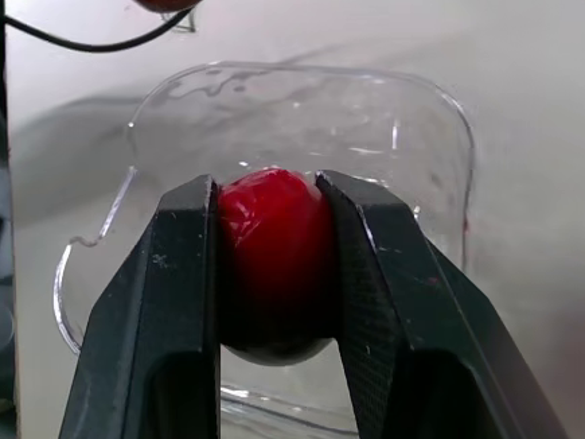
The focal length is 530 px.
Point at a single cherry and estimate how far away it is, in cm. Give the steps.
Pixel: (275, 253)
Edges: (277, 168), (279, 364)
Span in pixels = sqrt((279 - 277)**2 + (364 - 168)**2) = 196 px
Physical span ~ 3.1 cm
Distance from the camera = focal length * physical span / span in pixels = 530 * 3.1 / 196 = 8.4 cm
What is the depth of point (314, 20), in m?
0.370
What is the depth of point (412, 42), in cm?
33.7
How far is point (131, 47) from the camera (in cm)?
39.5
